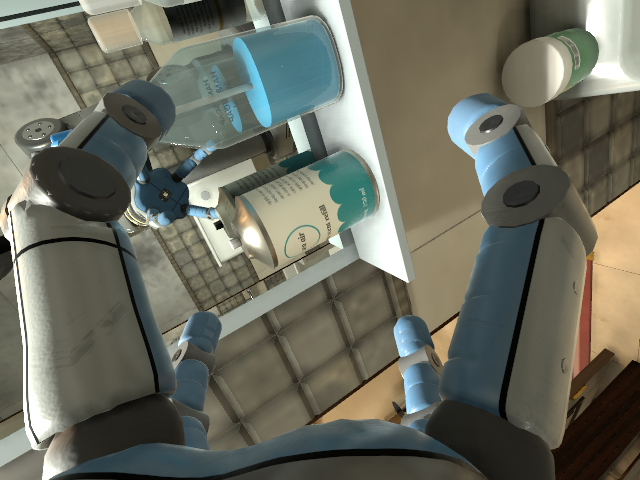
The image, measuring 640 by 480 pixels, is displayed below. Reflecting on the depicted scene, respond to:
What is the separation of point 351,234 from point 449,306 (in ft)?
0.74

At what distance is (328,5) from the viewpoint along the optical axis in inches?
8.63

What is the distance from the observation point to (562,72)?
344 mm

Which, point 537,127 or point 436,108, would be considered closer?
point 436,108

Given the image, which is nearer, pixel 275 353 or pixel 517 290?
pixel 517 290

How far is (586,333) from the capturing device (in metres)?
1.54

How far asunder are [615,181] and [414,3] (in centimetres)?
53.9

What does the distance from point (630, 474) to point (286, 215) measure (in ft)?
5.37

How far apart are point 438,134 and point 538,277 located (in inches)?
15.16

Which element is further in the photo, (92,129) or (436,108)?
(436,108)

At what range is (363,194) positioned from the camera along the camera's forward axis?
26.3cm

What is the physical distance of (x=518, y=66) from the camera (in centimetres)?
37.8

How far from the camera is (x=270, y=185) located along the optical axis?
0.831ft

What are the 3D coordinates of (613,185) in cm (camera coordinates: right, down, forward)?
(54.0, -10.0, 60.9)

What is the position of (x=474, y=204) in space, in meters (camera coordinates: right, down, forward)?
(0.211, -0.049, 0.452)

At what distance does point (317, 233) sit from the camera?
25.5 centimetres

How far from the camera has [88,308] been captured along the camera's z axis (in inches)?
1.77

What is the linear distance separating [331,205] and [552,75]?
29.9 cm

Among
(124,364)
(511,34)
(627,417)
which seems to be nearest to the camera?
(124,364)

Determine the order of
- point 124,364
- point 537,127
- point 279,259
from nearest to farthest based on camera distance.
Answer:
1. point 124,364
2. point 279,259
3. point 537,127

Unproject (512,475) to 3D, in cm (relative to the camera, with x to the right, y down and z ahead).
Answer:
(2.2, 2.7, 3.8)

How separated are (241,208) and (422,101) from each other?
0.25 m

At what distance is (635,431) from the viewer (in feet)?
3.91
